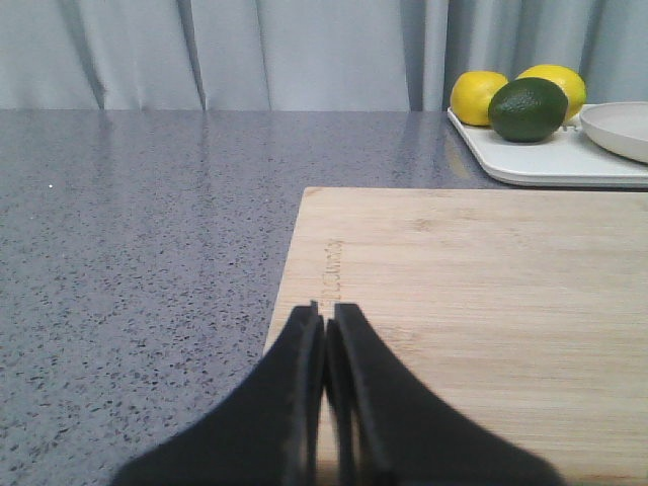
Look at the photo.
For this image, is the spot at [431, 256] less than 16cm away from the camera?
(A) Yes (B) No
B
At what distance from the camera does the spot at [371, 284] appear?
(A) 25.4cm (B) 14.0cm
A
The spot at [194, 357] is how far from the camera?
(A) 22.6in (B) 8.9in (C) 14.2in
B
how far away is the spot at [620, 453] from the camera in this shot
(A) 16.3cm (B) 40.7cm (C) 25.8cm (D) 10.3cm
A
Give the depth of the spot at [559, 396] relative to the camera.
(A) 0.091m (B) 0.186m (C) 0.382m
B
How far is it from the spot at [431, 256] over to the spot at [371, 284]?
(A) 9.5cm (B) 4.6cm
B
